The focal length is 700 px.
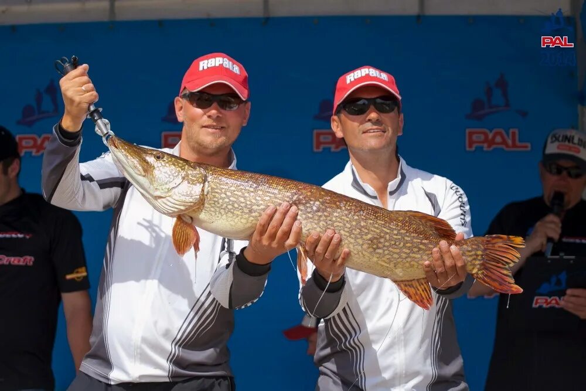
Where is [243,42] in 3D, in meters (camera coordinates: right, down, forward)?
(-0.38, -1.19, 5.42)

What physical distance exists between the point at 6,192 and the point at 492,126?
3.62 metres

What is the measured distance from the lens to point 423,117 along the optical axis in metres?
5.43

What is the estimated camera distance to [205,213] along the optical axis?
3.18 meters

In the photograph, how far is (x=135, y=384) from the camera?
3.41m

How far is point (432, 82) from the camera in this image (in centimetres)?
543

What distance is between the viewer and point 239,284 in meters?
3.31

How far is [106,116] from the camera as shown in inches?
214

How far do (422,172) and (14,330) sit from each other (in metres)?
2.76

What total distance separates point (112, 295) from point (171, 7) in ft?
9.11

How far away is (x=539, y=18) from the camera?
5363mm

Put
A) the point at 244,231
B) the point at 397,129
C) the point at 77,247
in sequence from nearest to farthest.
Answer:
the point at 244,231 → the point at 397,129 → the point at 77,247

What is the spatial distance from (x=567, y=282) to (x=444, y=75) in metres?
1.82

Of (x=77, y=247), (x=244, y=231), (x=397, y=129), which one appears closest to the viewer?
(x=244, y=231)

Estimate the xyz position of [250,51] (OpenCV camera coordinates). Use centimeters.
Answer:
(-33, -112, 543)

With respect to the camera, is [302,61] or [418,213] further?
[302,61]

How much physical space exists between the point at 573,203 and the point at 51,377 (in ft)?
12.4

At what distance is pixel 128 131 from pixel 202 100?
1975mm

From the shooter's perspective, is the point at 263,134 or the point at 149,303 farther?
the point at 263,134

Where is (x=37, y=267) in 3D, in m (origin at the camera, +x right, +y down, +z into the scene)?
(-1.67, 0.47, 4.56)

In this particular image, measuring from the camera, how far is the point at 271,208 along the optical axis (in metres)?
3.11

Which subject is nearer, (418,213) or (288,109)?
(418,213)

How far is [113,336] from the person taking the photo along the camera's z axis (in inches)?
135
